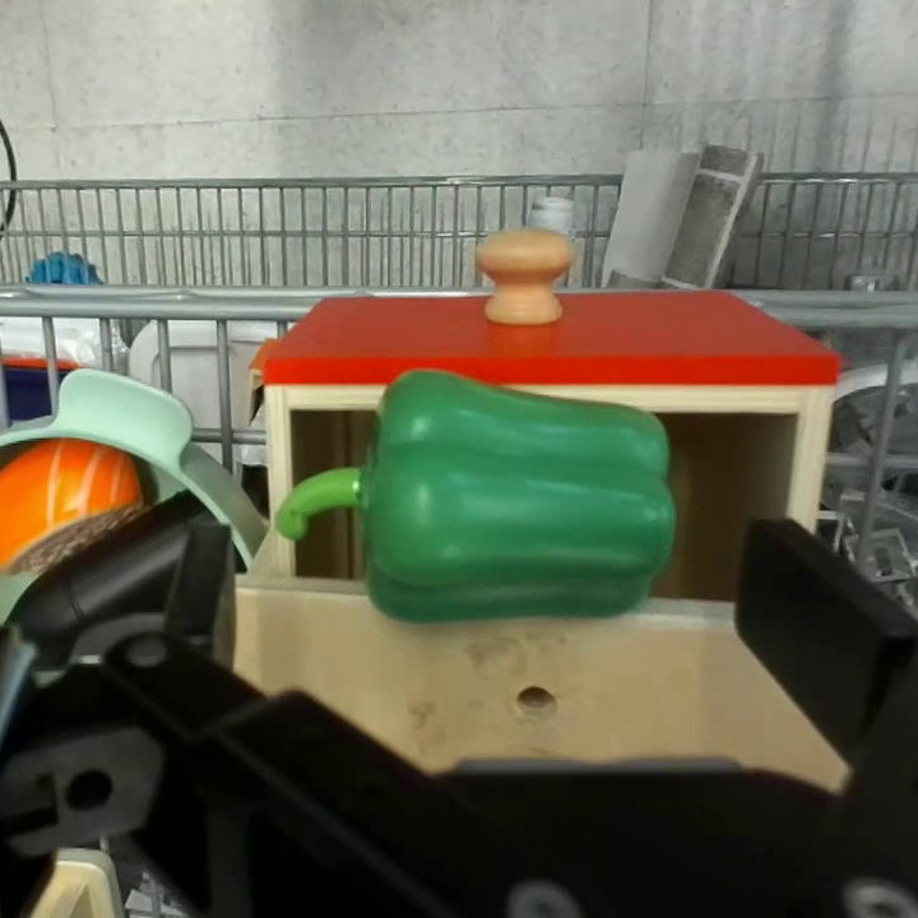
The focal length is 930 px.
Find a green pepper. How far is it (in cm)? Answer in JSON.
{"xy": [509, 492], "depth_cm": 16.4}
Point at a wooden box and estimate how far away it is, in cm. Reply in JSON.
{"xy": [685, 355], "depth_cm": 18.4}
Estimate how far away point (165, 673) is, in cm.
11.0
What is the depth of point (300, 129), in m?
0.945
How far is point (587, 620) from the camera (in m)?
0.188
